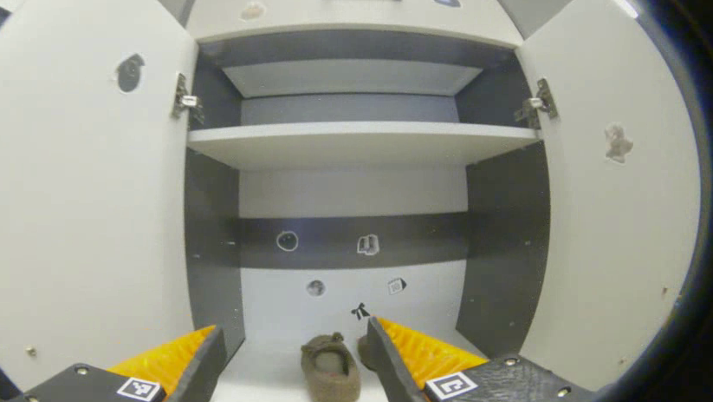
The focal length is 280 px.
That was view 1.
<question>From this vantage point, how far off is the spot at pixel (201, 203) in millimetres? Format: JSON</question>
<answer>{"result_mm": 354}</answer>
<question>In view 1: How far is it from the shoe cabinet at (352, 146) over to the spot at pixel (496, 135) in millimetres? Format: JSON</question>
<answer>{"result_mm": 217}</answer>
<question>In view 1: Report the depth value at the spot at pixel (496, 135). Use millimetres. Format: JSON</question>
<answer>{"result_mm": 357}</answer>
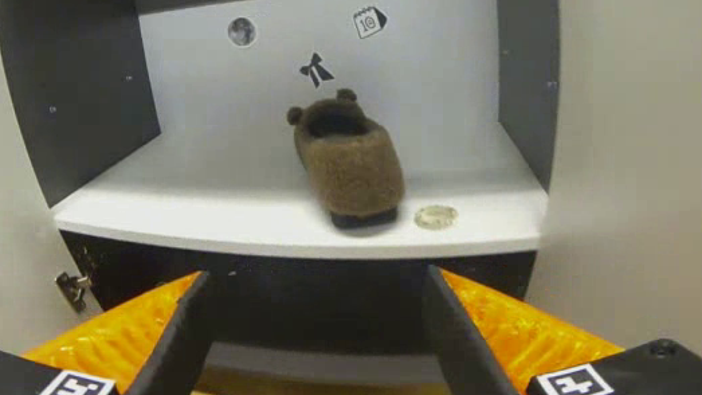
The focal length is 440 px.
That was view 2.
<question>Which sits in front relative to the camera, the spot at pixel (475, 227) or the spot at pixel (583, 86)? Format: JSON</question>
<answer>{"result": "spot at pixel (583, 86)"}</answer>
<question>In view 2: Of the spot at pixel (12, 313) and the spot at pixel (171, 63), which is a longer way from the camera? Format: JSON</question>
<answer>{"result": "spot at pixel (171, 63)"}</answer>
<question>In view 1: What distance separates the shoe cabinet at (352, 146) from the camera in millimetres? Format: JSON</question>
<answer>{"result_mm": 385}</answer>
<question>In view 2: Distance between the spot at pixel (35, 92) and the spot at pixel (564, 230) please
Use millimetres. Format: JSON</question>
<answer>{"result_mm": 489}</answer>
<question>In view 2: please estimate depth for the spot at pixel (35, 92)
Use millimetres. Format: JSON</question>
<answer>{"result_mm": 337}</answer>
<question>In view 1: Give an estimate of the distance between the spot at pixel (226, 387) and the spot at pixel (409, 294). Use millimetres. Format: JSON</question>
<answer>{"result_mm": 406}</answer>
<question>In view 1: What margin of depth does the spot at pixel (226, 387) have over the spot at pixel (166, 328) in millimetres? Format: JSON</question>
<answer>{"result_mm": 75}</answer>
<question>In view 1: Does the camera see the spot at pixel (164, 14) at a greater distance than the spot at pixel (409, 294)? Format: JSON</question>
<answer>{"result": false}</answer>
